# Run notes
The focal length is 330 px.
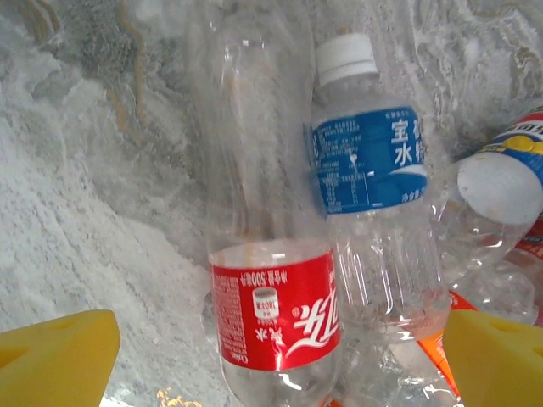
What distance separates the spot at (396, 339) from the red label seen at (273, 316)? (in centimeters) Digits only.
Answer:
9
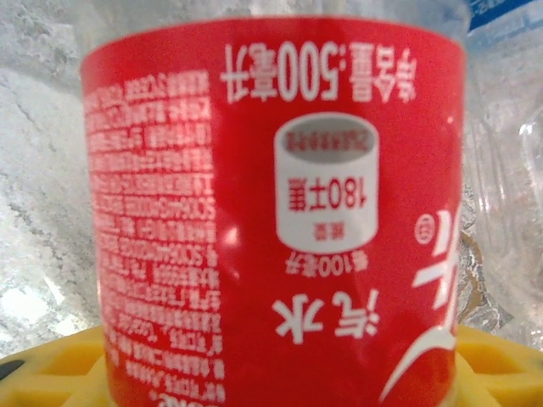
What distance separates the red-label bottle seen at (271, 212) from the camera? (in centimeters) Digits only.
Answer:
4
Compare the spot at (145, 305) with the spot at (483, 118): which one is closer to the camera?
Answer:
spot at (145, 305)
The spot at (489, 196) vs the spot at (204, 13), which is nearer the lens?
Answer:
spot at (204, 13)
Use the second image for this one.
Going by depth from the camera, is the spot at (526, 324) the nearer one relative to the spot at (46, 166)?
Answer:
Nope
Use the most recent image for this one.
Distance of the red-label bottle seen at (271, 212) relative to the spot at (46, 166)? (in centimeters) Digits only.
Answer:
7
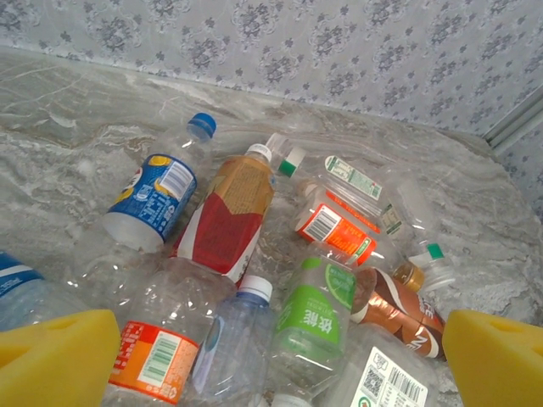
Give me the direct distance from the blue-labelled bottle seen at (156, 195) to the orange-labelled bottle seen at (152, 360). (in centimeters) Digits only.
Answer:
13
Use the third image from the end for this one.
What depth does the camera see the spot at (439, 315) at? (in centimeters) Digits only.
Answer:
18
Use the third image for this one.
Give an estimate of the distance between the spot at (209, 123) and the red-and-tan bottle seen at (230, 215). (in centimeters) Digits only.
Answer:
14
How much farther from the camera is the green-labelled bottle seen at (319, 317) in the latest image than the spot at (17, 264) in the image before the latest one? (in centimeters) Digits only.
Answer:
20
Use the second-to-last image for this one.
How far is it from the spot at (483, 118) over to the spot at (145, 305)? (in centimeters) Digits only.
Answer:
11
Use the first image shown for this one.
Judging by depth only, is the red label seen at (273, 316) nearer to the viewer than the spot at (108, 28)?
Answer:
Yep
